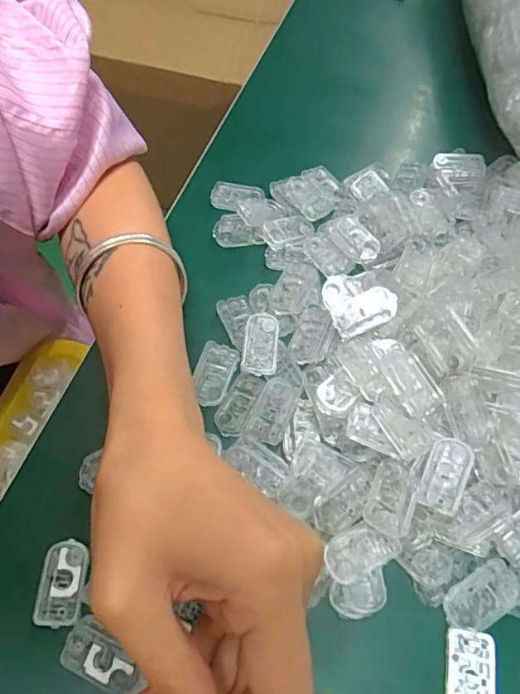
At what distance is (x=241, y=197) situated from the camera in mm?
344

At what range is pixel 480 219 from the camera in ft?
1.048

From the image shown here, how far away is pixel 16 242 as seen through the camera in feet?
0.906

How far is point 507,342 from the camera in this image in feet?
0.832

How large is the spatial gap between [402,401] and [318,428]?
49 mm

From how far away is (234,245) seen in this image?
1.071 ft

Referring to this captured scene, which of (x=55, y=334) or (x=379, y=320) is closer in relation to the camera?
(x=379, y=320)

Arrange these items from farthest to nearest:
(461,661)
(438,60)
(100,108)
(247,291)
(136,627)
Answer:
(438,60), (247,291), (100,108), (461,661), (136,627)

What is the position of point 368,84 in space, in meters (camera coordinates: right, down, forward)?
(0.093, -0.225, 0.416)

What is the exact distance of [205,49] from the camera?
1108 millimetres

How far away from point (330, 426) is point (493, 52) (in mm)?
298

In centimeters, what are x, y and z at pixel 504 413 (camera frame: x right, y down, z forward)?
(12.1, 3.3, 24.1)

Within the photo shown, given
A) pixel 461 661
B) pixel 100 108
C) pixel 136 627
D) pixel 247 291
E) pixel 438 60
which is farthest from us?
pixel 438 60

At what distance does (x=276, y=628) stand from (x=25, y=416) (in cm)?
33.5

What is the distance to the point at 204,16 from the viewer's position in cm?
104.5

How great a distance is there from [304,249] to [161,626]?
0.232 m

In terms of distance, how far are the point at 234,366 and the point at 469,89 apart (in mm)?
323

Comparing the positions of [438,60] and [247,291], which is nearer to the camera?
[247,291]

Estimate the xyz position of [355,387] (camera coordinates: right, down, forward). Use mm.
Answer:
(51, 22, 259)

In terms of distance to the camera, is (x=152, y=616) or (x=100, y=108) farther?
(x=100, y=108)

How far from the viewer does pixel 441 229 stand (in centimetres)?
31.7

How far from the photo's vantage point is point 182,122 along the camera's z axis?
93.4cm

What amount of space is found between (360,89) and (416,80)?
51 millimetres
